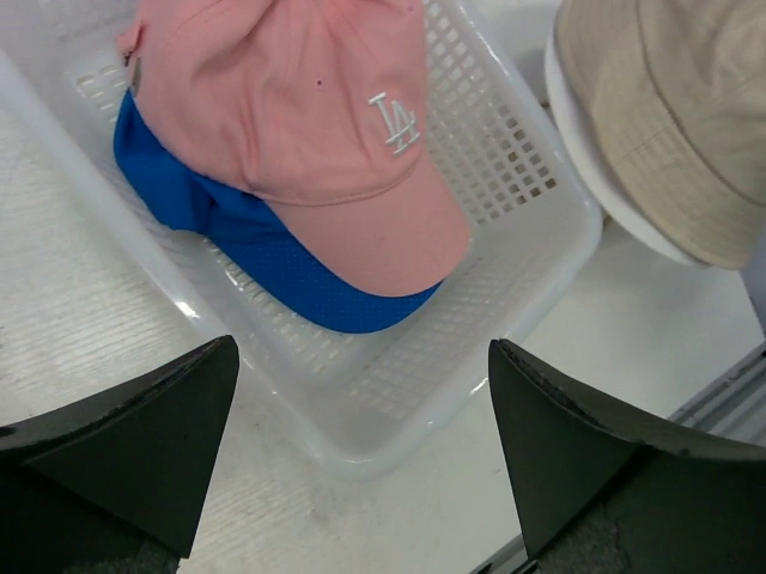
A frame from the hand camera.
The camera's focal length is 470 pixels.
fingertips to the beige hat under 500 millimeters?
yes
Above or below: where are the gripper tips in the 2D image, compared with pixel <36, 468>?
above
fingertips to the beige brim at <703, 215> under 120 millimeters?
no
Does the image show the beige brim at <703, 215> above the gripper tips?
yes
